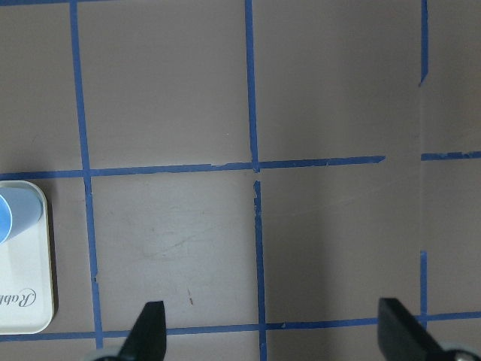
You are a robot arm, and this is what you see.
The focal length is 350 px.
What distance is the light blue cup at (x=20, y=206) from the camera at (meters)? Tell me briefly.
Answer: I'd say 0.436 m.
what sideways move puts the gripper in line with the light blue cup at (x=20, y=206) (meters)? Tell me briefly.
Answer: That's 0.293 m to the left.
